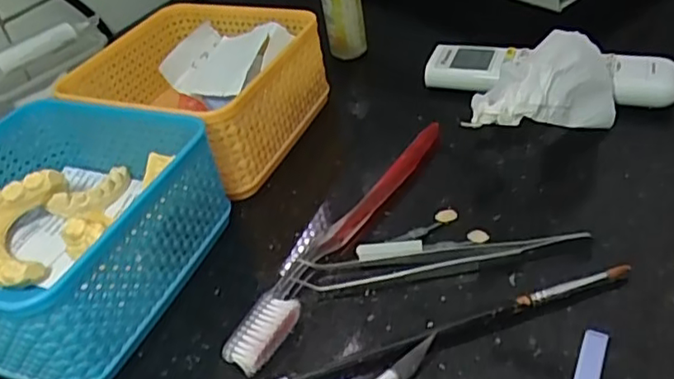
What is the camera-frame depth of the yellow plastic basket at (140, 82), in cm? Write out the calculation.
Edge pixels: (93, 55), (280, 164)
True size parallel to the image plane ≈ 14.5 cm
Size in the image = √((280 - 93)² + (164 - 55)²) = 216 px
Focal length ≈ 620 px
Depth = focal length · true size / size in the image = 620 · 14.5 / 216 = 41.6 cm
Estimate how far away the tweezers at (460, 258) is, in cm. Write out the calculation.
Edge pixels: (302, 277), (591, 237)
True size parallel to the image plane ≈ 14.4 cm
Size in the image = √((591 - 302)² + (277 - 237)²) = 292 px
Depth = focal length · true size / size in the image = 620 · 14.4 / 292 = 30.6 cm
